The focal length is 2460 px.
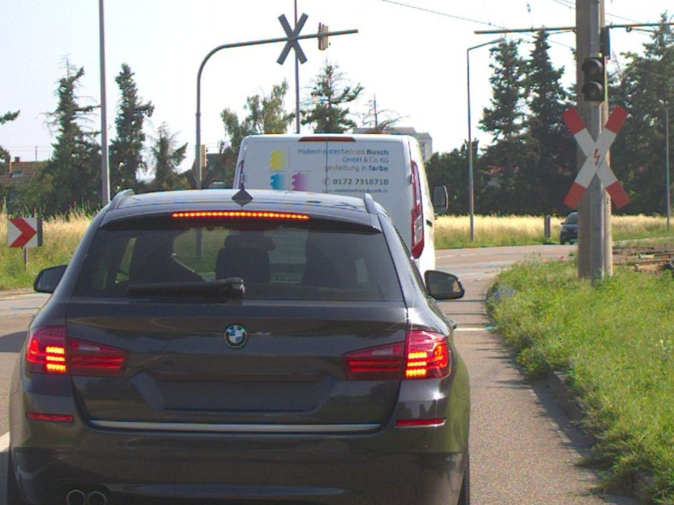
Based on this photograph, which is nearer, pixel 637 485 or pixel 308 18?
pixel 637 485

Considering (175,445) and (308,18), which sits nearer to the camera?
(175,445)

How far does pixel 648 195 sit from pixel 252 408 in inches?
830

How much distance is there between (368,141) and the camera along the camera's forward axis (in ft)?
73.4

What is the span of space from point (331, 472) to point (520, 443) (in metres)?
5.64

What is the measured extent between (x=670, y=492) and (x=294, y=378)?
9.02 feet

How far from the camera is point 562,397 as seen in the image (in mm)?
17570

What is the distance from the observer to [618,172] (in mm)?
30147

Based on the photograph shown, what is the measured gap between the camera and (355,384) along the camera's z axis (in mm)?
9104

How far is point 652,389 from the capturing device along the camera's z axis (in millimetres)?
15234

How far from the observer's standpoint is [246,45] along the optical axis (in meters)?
60.1

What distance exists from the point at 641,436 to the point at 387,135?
31.3ft

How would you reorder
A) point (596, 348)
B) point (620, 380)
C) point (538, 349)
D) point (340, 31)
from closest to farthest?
point (620, 380) < point (596, 348) < point (538, 349) < point (340, 31)

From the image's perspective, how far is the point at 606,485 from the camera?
1252 cm

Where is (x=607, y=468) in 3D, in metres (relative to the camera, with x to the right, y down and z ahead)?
(1.45, 1.15, 13.19)

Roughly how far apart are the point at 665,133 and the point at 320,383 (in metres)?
21.3

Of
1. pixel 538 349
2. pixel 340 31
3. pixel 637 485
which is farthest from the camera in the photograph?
pixel 340 31

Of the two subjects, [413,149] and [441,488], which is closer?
[441,488]

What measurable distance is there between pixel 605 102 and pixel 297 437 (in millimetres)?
24934

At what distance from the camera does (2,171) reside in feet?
137

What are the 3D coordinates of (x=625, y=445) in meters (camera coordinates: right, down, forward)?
(1.54, 1.02, 13.20)

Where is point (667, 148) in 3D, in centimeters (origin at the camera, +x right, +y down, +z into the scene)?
(402, -125, 2991)

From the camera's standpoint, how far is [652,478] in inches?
471
